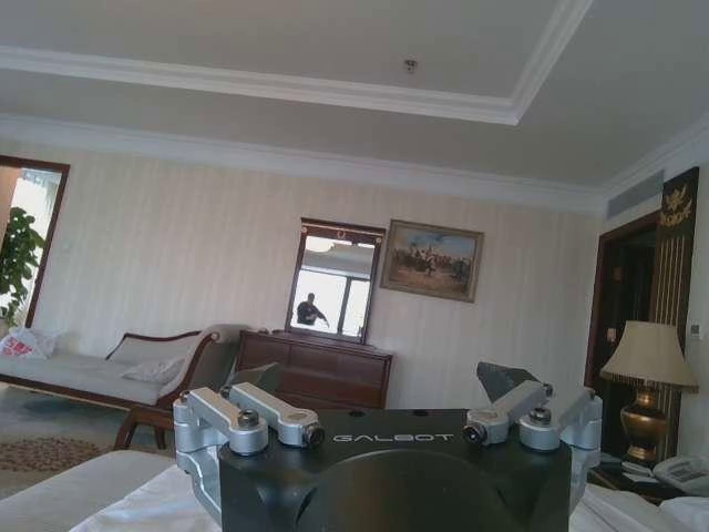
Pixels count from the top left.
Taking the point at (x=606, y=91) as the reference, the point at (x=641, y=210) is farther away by 0.7 m.
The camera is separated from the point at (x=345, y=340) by 3.6 m.
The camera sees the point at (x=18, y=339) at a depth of 3.3 m.
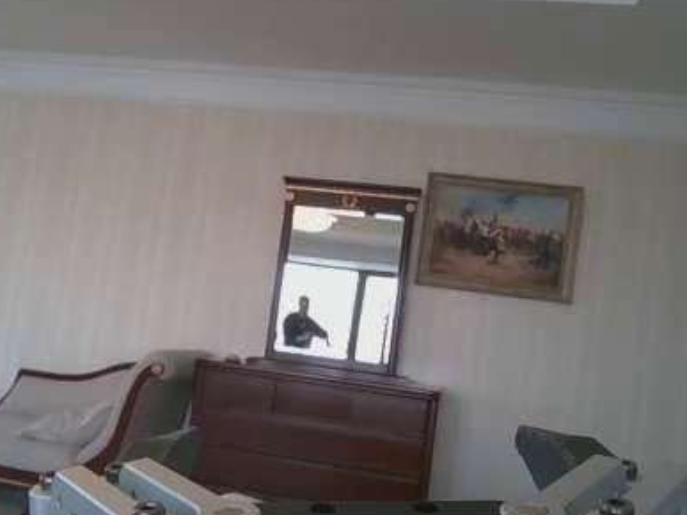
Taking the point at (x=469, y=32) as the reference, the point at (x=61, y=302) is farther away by 0.7 m.
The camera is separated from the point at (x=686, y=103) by 3.6 m.
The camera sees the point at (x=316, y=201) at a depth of 3.8 m.
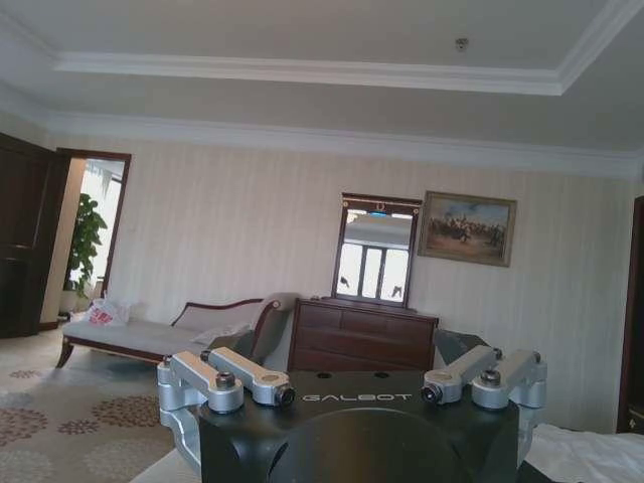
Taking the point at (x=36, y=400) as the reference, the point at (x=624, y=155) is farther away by 0.8 m.
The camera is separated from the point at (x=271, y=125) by 3.9 m.
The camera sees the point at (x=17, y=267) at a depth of 4.0 m.
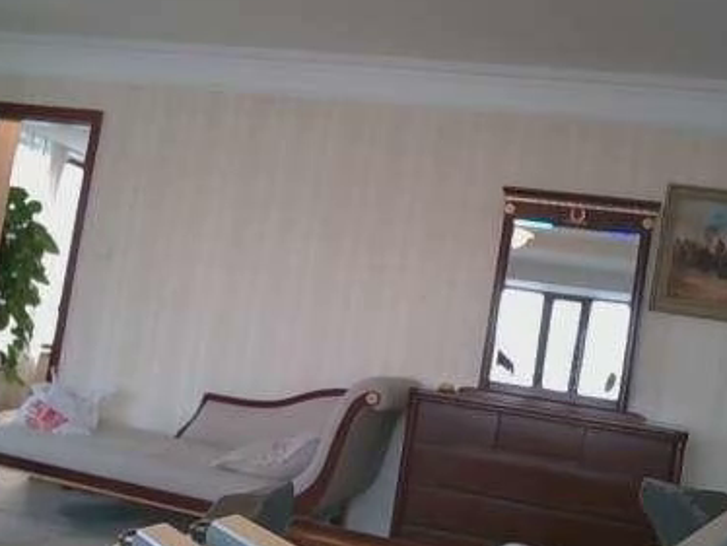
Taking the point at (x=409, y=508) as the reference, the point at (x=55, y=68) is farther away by 1.3 m.
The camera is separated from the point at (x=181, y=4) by 3.8 m.
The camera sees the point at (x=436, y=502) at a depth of 3.2 m.
